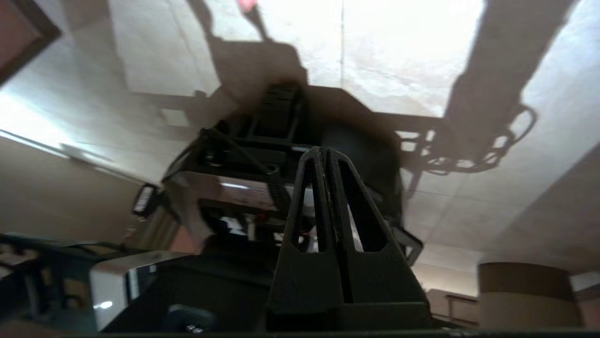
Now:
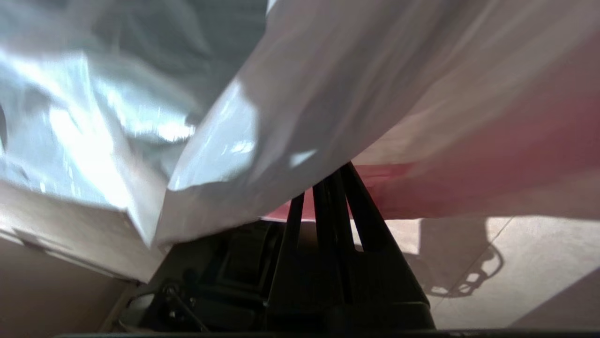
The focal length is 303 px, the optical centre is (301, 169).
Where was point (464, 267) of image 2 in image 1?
[492, 129]
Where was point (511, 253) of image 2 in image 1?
[542, 101]
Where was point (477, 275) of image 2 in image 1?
[505, 138]
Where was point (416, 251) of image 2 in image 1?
[442, 114]
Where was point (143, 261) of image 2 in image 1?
hidden
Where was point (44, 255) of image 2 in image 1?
[91, 170]
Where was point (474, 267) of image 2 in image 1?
[503, 128]
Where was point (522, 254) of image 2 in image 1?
[554, 102]
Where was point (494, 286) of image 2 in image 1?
[522, 151]
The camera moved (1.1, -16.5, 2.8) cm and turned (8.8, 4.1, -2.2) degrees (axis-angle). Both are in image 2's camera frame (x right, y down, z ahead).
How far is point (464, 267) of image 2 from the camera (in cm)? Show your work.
Same point in image 1: (492, 129)
Lens distortion: small
Corrected for the turn = (492, 129) rotated by (-8.8, -4.1, 2.2) degrees = (462, 183)
Shift in y = 183 − 267 = -84 px
Pixels from centre = 183 − 169 = 14 px
Depth = (focal length × move down − pixels from centre × move ahead) ÷ shift = (303 × (-16.5) − 14 × 2.8) ÷ (-84) = (-4999.5 − 39.2) ÷ (-84) = -5038.7 ÷ (-84) = 60.0 cm
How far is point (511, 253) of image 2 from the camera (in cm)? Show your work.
Same point in image 1: (542, 101)
Lens distortion: small
Corrected for the turn = (542, 101) rotated by (-8.8, -4.1, 2.2) degrees = (506, 159)
Shift in y = 159 − 253 = -94 px
Pixels from centre = 159 − 169 = -10 px
Depth = (focal length × move down − pixels from centre × move ahead) ÷ shift = (303 × (-16.5) − (-10) × 2.8) ÷ (-94) = (-4999.5 − (-28)) ÷ (-94) = -4971.5 ÷ (-94) = 52.9 cm
